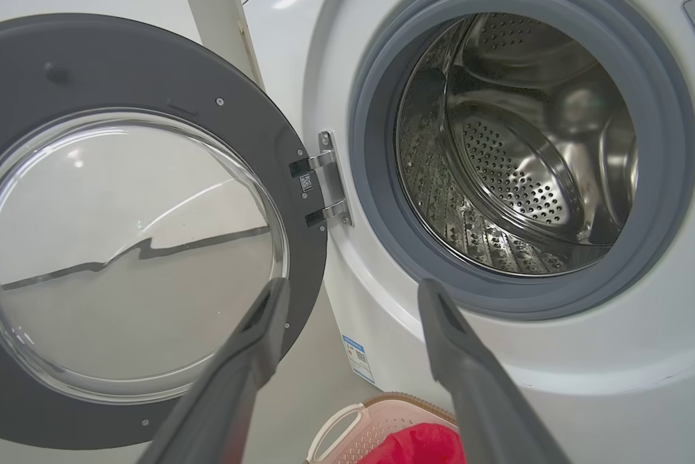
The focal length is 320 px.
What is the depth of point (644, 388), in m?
0.256
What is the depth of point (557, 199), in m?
0.543
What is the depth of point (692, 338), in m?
0.228
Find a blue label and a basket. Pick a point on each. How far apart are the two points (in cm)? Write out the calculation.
Blue label: pixel (358, 357), depth ~ 61.6 cm
Basket: pixel (349, 435), depth ~ 43.9 cm
Gap across the image ~ 4.4 cm
Depth gap = 61.6 - 43.9 = 17.7 cm
Total distance = sqrt(gap across the image**2 + depth gap**2) = sqrt(4.4**2 + 17.7**2) = 18.2 cm
